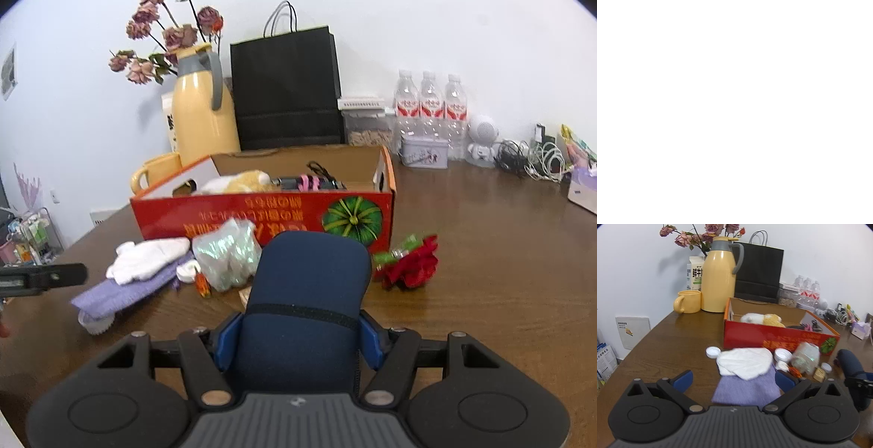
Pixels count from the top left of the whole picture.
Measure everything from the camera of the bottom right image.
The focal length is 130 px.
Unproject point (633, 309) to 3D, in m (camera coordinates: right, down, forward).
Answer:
(-0.758, -0.223, 0.731)

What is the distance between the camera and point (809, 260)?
0.58m

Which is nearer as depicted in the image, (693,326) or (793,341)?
(793,341)

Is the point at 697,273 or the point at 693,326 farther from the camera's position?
the point at 697,273

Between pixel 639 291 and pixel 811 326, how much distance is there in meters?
1.02

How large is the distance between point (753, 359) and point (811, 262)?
760 millimetres

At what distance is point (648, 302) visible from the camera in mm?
717

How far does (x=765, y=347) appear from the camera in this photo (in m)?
0.29

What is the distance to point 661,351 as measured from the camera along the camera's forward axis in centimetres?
25.8

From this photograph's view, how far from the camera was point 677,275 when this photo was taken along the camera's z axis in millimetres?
644

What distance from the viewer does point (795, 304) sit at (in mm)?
602

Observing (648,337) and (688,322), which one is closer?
(648,337)

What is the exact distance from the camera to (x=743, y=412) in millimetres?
56

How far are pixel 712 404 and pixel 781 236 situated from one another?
827mm

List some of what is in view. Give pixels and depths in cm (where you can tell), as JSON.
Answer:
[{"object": "white cloth", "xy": [745, 362], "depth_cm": 23.3}, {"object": "yellow thermos", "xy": [719, 275], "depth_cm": 42.8}, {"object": "plush toy", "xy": [761, 318], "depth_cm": 35.4}, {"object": "crumpled clear bag", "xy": [805, 358]}, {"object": "purple cloth", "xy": [747, 389], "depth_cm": 18.4}]

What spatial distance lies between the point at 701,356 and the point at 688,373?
14.4 cm

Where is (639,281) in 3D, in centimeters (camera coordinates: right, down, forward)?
(-64.7, -39.5, 63.4)

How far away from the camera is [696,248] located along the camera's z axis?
22.49 inches
